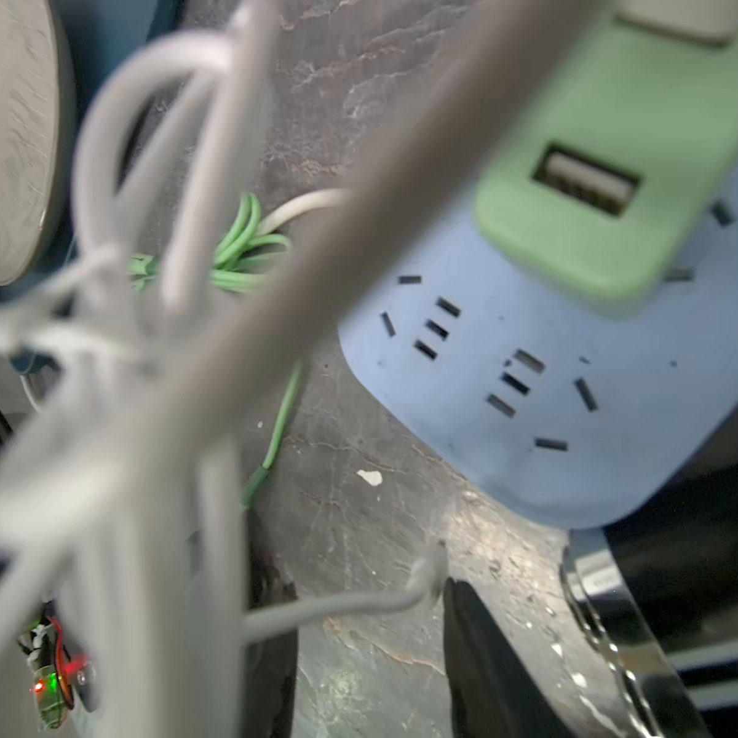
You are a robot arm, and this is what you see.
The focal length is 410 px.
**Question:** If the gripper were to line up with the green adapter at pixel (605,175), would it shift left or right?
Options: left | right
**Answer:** right

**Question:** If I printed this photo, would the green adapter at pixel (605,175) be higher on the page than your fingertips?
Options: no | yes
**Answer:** yes

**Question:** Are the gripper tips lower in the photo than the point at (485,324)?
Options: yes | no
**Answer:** yes

